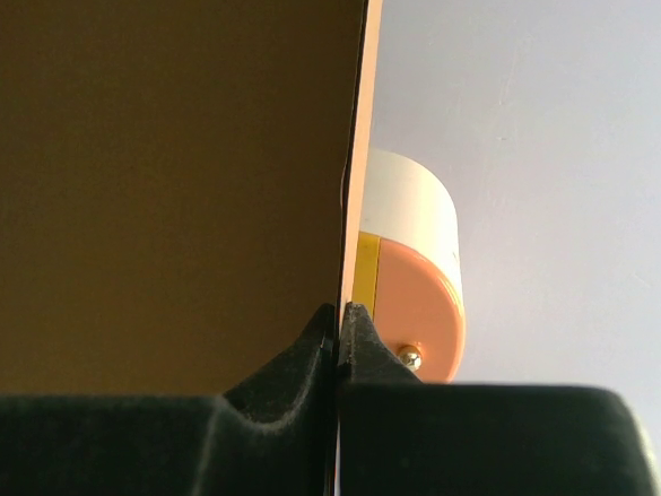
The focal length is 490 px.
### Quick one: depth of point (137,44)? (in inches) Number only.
7.5

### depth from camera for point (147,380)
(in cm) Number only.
21.9

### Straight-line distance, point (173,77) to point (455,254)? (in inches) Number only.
12.4

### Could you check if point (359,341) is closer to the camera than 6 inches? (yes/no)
yes

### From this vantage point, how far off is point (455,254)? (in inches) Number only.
17.5

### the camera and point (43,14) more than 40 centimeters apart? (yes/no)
no

